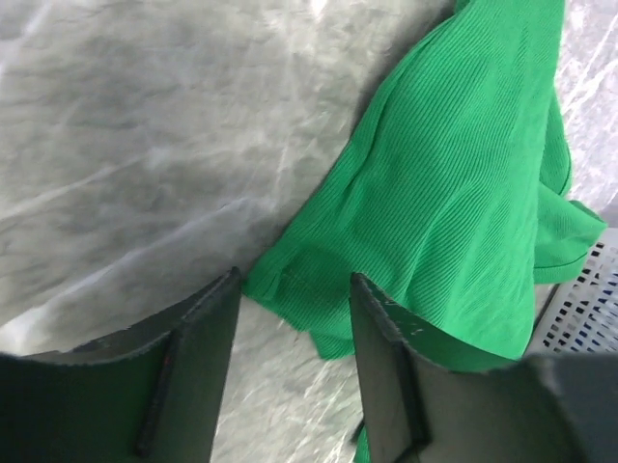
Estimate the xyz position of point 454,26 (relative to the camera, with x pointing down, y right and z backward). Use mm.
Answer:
(-77, 54, -139)

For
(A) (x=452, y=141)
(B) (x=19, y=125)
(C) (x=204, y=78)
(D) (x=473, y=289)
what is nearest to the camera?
(B) (x=19, y=125)

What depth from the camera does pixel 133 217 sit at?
11.9cm

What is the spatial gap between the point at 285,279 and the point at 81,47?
0.104 m

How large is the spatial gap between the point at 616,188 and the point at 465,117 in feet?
1.370

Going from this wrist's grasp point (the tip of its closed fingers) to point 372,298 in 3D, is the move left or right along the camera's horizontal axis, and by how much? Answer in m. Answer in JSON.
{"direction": "right", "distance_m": 0.025}

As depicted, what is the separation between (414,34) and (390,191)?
69mm

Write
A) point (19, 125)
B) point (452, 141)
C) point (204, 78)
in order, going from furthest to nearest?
point (452, 141), point (204, 78), point (19, 125)

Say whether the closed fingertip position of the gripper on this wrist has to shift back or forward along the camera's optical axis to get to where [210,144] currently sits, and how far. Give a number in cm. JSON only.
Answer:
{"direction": "back", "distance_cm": 2.5}

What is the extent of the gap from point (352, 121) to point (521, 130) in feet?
0.254

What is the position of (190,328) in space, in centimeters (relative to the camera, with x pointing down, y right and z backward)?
(2.3, -2.8, -9.1)

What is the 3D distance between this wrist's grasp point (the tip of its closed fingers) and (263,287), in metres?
0.015

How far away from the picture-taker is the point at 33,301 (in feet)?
0.364

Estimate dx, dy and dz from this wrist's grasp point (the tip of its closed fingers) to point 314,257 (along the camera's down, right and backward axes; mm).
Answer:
(-8, 9, -9)

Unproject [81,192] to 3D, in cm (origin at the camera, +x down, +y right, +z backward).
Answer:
(-1.2, -6.5, -10.7)

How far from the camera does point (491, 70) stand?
0.147 meters

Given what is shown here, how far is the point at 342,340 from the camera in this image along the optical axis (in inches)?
7.14

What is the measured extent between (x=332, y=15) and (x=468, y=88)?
5.8 centimetres

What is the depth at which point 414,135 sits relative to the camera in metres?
0.146

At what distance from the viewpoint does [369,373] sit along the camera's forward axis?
10.2cm

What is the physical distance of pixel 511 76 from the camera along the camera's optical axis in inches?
6.08

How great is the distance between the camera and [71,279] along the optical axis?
11.5cm

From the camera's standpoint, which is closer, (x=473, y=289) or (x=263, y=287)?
(x=263, y=287)

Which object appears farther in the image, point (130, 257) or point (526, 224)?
point (526, 224)

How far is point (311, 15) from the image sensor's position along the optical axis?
0.419ft

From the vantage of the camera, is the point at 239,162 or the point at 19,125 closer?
the point at 19,125

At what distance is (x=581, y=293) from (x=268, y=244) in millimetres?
415
